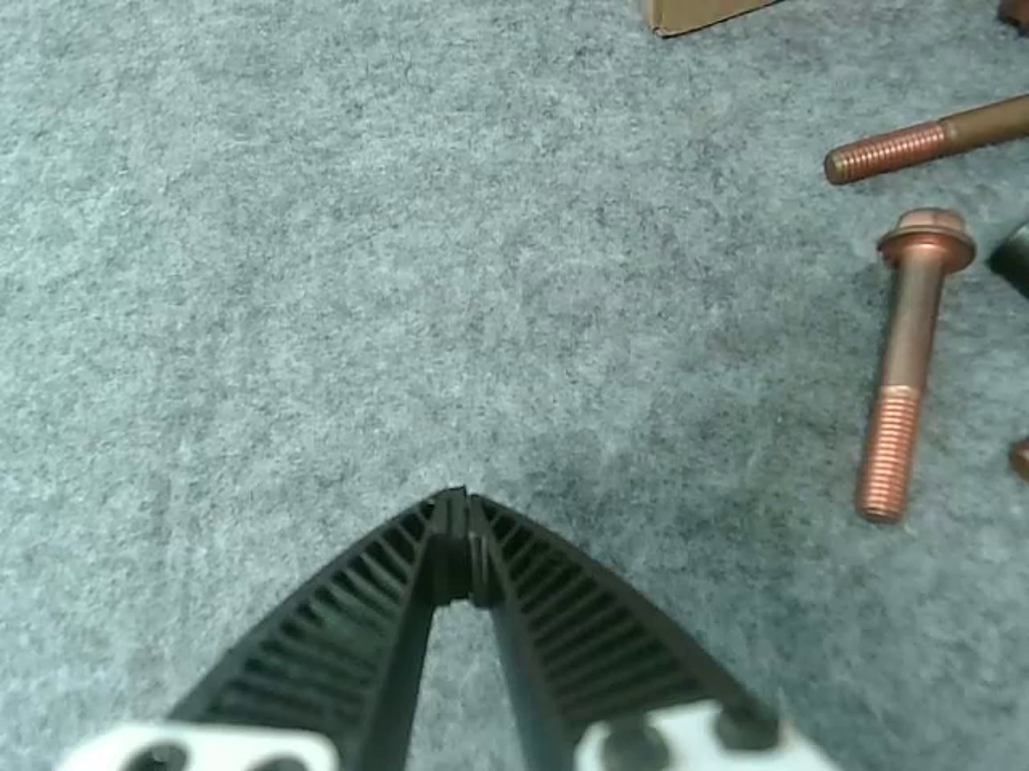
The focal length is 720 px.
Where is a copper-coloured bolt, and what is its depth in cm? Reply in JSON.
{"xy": [926, 248], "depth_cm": 17.0}
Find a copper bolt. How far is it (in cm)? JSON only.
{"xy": [1002, 121], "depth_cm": 18.6}
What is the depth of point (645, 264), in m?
0.191
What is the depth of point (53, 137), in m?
0.231
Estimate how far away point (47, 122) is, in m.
0.234
